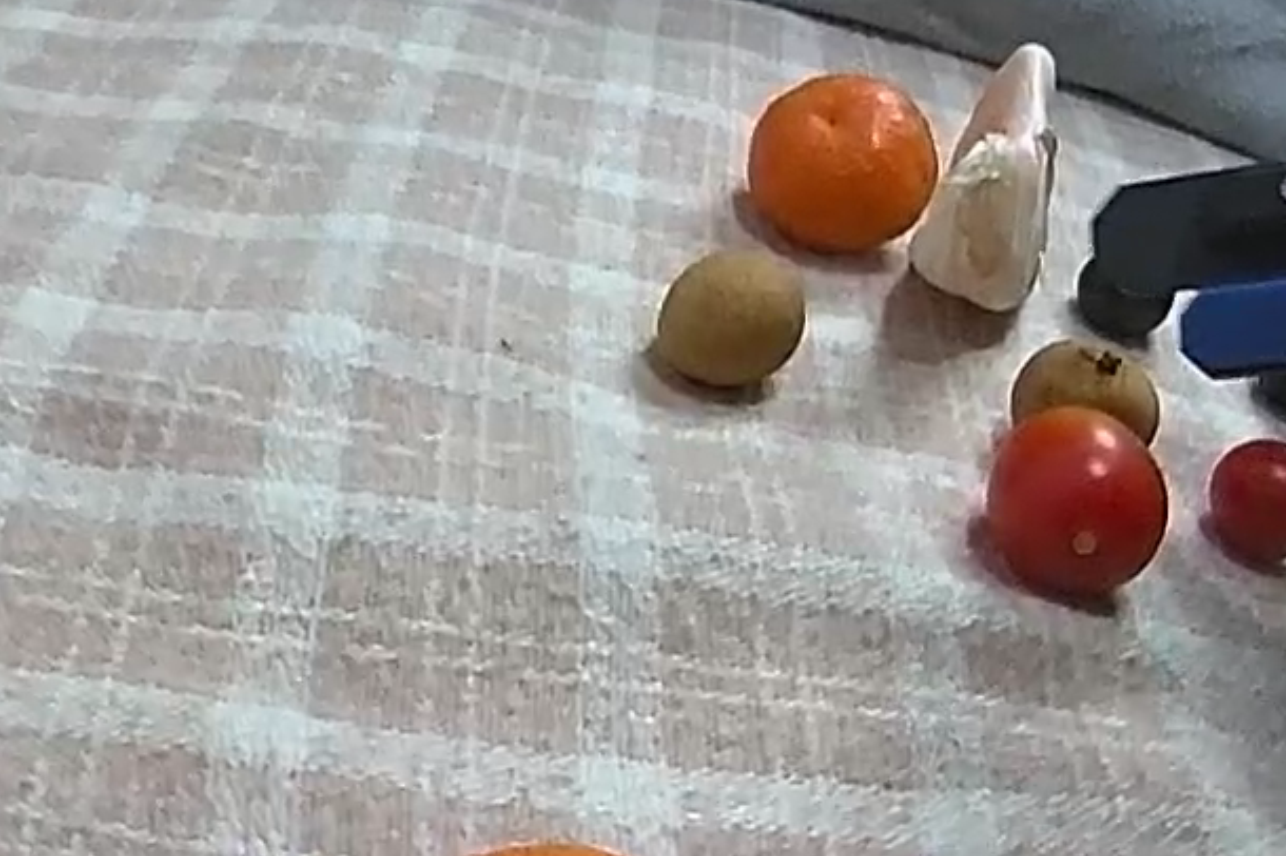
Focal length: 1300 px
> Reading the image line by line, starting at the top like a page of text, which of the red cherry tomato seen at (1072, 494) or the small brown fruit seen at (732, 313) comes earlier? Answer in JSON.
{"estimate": "the small brown fruit"}
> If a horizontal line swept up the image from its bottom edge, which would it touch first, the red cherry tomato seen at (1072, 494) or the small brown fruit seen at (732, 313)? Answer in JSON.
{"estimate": "the red cherry tomato"}
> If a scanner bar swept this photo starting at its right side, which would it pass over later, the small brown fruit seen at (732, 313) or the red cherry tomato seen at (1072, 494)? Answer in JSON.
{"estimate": "the small brown fruit"}
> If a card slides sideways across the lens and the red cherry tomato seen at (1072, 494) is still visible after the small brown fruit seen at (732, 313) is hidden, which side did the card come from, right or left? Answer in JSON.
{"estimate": "left"}
